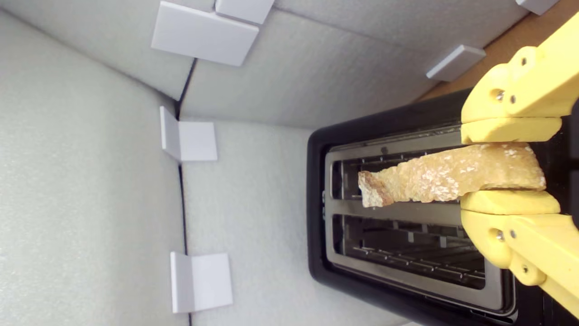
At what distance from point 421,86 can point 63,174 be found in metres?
0.602

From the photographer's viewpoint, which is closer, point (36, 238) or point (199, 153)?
point (36, 238)

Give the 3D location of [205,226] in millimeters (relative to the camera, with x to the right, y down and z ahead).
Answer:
(-125, 97, 561)

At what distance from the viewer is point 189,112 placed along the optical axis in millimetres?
626

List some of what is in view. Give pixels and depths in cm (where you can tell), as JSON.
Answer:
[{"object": "black toaster", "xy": [316, 189], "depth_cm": 53.1}, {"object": "bread", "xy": [448, 174]}]

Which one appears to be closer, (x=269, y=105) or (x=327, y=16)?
(x=327, y=16)

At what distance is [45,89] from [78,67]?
7.0 cm

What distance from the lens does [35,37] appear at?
39.8 cm

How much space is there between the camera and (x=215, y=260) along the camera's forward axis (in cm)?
53.8

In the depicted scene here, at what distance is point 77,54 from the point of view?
44.6 cm

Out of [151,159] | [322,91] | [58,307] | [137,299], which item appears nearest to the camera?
[58,307]

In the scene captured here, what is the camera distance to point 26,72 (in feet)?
1.209

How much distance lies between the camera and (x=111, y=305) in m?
0.354

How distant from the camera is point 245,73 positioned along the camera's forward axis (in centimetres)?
54.4

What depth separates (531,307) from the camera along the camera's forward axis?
266mm

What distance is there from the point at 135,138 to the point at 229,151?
18.7cm

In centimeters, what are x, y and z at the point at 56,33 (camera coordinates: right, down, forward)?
(-28.1, -17.0, 42.1)

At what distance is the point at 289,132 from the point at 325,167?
0.216 metres
